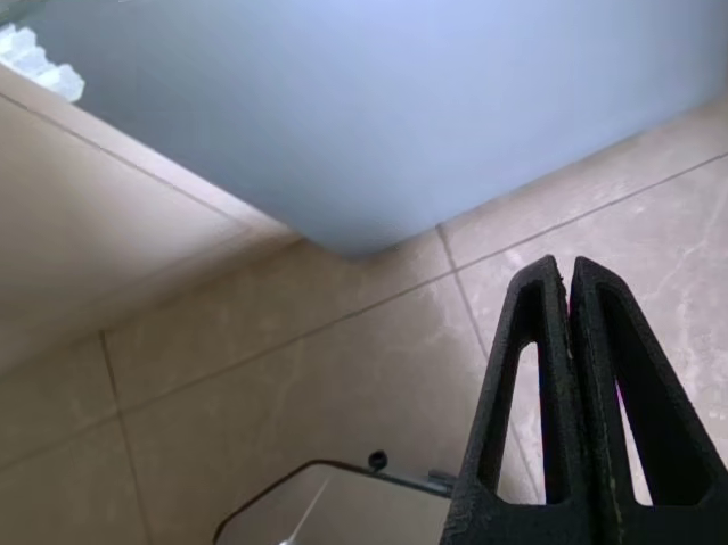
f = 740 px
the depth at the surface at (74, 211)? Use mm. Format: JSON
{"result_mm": 975}
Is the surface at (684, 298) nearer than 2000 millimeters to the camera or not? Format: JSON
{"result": true}
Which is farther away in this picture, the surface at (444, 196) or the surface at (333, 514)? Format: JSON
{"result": "surface at (444, 196)"}
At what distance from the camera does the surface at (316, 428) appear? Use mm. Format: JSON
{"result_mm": 1161}
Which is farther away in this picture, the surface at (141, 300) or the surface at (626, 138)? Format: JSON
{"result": "surface at (141, 300)"}
